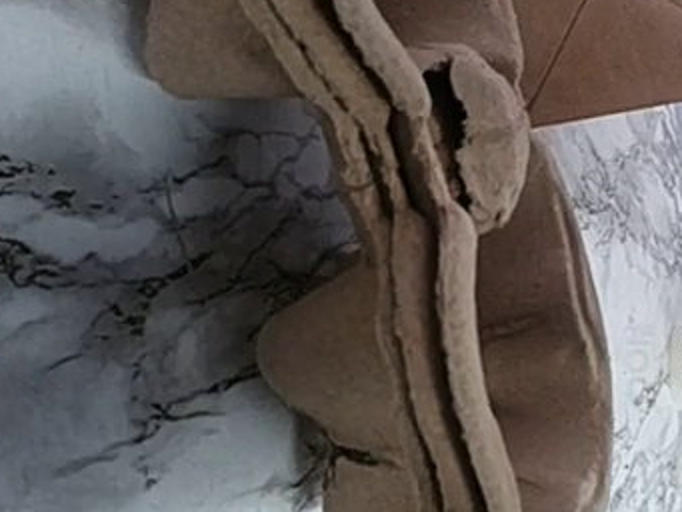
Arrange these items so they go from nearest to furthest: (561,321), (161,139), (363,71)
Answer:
1. (363,71)
2. (161,139)
3. (561,321)

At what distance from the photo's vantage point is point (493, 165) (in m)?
0.119

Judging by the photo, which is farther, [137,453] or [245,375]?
[245,375]

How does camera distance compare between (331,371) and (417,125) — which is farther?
(331,371)

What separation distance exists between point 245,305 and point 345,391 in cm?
3.7

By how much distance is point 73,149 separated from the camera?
12.4cm

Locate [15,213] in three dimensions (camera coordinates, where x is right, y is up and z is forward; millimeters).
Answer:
(-59, 9, 113)

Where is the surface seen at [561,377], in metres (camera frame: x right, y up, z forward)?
(0.057, -0.031, 0.168)

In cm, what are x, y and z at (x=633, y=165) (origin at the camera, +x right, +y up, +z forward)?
(19.9, 6.5, 43.1)

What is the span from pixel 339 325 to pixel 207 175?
48 mm

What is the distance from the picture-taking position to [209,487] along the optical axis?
13.9cm

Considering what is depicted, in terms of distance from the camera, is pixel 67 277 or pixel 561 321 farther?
pixel 561 321

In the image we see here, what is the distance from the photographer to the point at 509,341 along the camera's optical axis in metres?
0.171

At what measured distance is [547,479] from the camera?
15.9cm

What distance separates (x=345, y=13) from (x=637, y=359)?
0.365 meters

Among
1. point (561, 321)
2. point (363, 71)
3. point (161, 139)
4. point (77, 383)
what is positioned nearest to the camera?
point (363, 71)

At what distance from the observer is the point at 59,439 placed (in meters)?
0.114

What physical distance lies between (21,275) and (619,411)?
1.105ft

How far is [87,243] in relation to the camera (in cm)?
12.5

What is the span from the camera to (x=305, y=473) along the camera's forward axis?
16.2 centimetres

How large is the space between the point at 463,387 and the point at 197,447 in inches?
2.67

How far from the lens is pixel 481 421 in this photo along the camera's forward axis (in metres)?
0.098

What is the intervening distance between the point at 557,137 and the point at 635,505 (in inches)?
9.26
